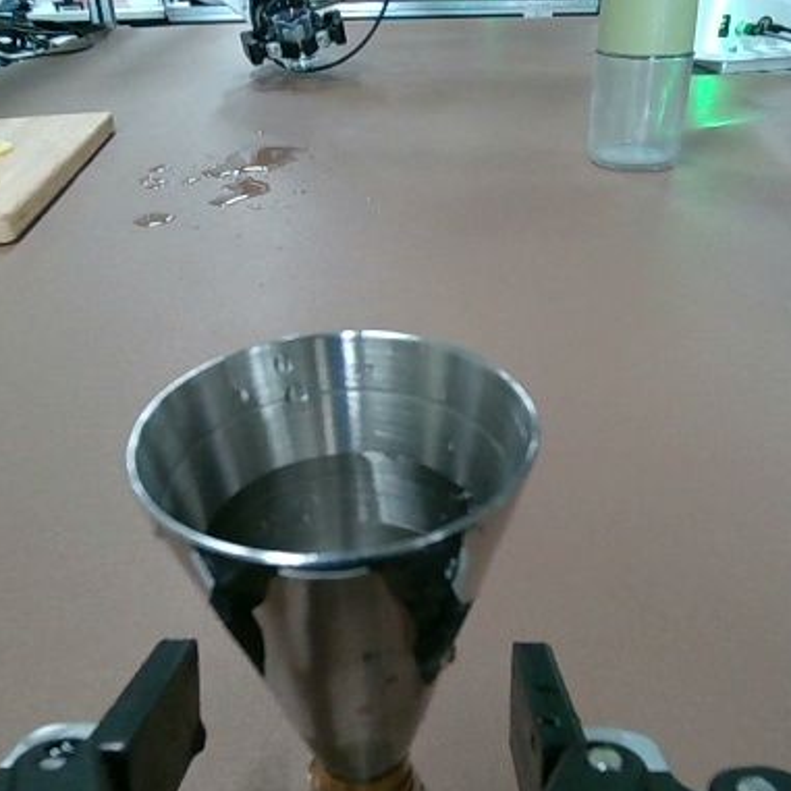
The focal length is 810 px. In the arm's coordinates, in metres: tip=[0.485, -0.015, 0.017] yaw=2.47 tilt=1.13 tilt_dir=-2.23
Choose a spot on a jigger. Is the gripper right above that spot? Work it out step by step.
Jigger: at (331, 476)
Where the gripper would land: (366, 775)
Gap right in the picture ≈ 0.003 m
Gap up in the picture ≈ -0.017 m (measured parallel to the ground, though from here the point appears above the landing spot)
Picture right, in the arm's axes = (cos(yaw), sin(yaw)) = (cos(2.47), sin(2.47)) = (-0.783, 0.622)
Picture up, in the arm's axes = (-sin(yaw), cos(yaw)) = (-0.622, -0.783)
Move = gap right · picture right + gap up · picture up = 0.003 · (-0.783, 0.622) + (-0.017) · (-0.622, -0.783) = (0.008, 0.015) m
New position = tip + move = (0.485, -0.015) + (0.008, 0.015) = (0.493, 0.000) m
Length of the move = √(0.008² + 0.015²) = 0.017 m
Lined up (within 0.02 m)? 0.017 < 0.02, so yes
